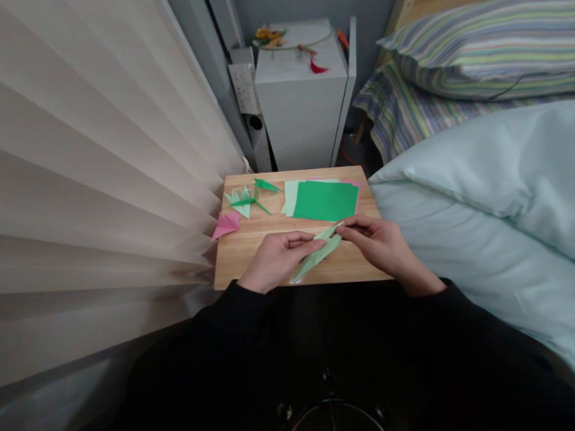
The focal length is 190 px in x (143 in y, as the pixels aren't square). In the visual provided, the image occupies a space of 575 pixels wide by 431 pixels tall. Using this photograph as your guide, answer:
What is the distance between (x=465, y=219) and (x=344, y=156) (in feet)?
2.809

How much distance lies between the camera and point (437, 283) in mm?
211

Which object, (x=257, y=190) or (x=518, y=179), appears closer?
(x=518, y=179)

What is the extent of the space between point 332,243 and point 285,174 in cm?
36.1

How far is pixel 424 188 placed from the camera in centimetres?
41.5

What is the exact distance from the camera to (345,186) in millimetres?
512

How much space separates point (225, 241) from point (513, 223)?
1.818ft

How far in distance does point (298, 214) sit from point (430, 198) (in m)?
0.296

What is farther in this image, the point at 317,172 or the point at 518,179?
the point at 317,172

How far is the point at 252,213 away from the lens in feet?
1.627

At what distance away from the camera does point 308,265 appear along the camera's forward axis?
0.864ft

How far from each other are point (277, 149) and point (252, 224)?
44.2 cm

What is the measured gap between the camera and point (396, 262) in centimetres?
21.9

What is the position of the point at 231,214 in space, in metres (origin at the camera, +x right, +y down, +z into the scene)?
(-0.143, -0.005, 0.498)

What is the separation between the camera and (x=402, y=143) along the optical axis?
58.3 centimetres

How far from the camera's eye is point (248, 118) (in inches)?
29.11

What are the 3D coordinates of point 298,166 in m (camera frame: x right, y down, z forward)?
(0.048, -0.283, 0.834)

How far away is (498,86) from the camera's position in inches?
17.70

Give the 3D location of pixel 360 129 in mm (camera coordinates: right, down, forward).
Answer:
(431, -669, 1109)

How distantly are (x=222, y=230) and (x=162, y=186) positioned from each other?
0.190 metres
